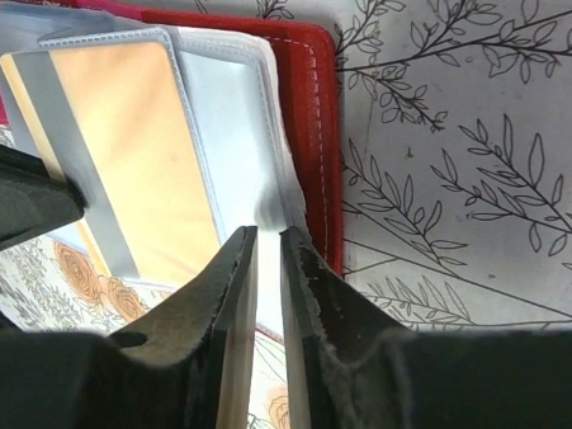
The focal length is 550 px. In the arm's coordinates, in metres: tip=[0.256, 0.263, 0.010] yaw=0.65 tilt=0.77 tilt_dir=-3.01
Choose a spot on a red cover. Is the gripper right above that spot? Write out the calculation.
Red cover: at (301, 42)
Where the gripper would land: (272, 235)
Offset right in the image ≈ 0.006 m
Offset up in the image ≈ 0.054 m
Image right, in the arm's axes = (cos(yaw), sin(yaw)) = (cos(0.65), sin(0.65)) = (0.796, 0.605)
Image up, in the arm's axes = (-sin(yaw), cos(yaw)) = (-0.605, 0.796)
Move = offset right × image right + offset up × image up = 0.006 × (0.796, 0.605) + 0.054 × (-0.605, 0.796) = (-0.028, 0.047) m
Goal = tip + move = (0.256, 0.263) + (-0.028, 0.047) = (0.228, 0.310) m
Distance to move = √((-0.028)² + 0.047²) = 0.055 m
Lined up (within 0.02 m)? 0.055 ≥ 0.02, so no
